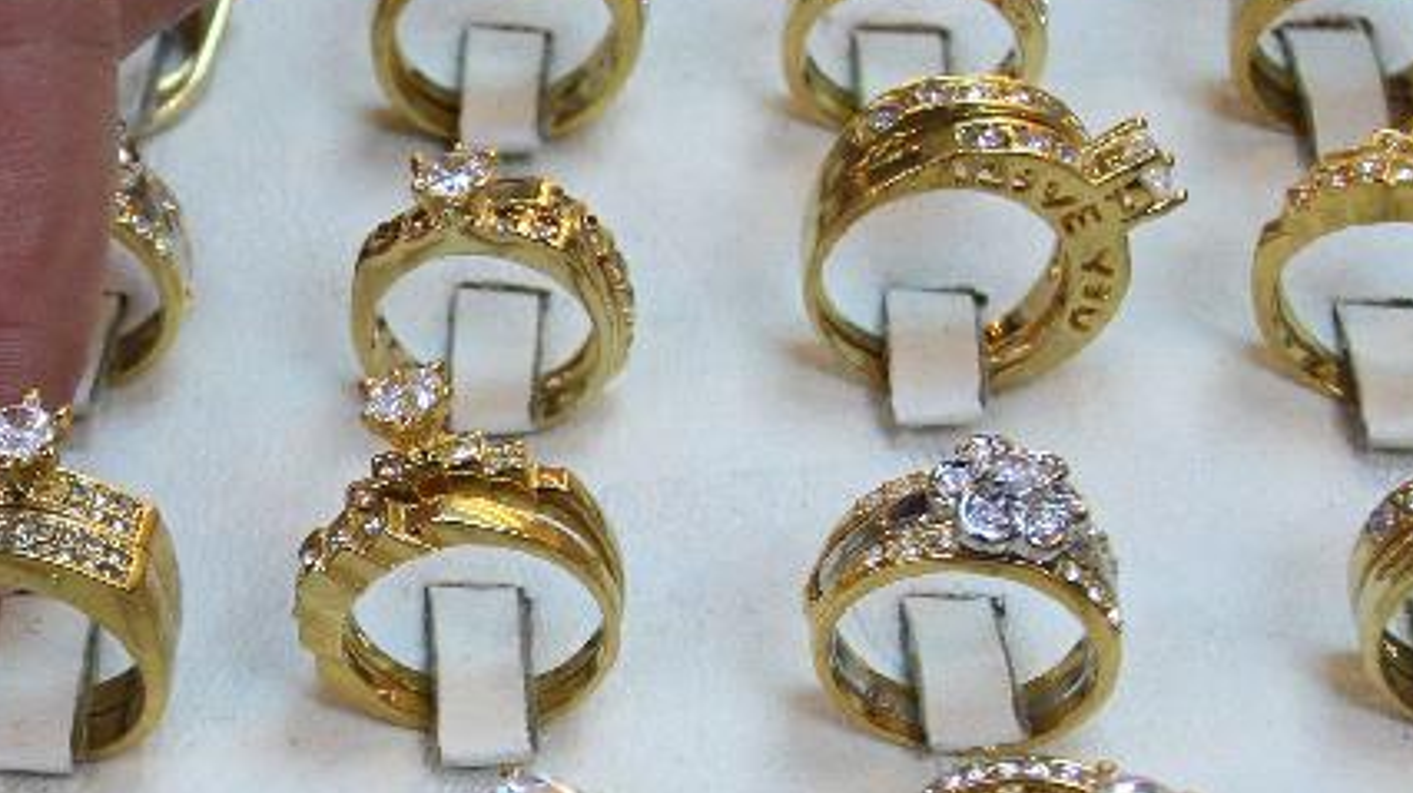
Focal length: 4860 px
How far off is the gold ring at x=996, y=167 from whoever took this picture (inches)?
The gold ring at x=996, y=167 sits about 13.3 in away.

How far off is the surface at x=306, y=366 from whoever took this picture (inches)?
The surface at x=306, y=366 sits about 13.8 in away.

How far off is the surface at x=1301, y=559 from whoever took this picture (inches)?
The surface at x=1301, y=559 sits about 13.2 in away.

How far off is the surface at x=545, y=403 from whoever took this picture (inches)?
The surface at x=545, y=403 sits about 13.6 in away.

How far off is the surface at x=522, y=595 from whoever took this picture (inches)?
The surface at x=522, y=595 sits about 13.1 in away.

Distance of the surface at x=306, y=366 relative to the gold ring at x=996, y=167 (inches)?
I get 2.0 in.

